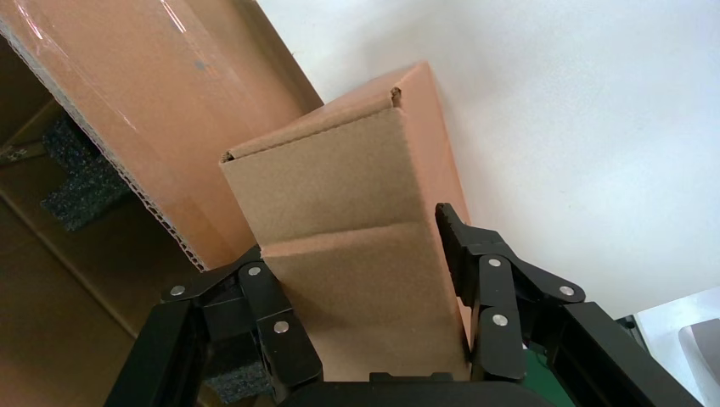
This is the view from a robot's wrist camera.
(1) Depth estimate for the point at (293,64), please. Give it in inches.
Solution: 12
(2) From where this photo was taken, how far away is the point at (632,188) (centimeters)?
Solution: 32
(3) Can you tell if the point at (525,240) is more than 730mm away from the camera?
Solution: No.
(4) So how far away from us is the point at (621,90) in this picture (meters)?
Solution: 0.28
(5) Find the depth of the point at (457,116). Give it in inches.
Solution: 12
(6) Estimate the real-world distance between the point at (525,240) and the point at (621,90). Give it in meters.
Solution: 0.15
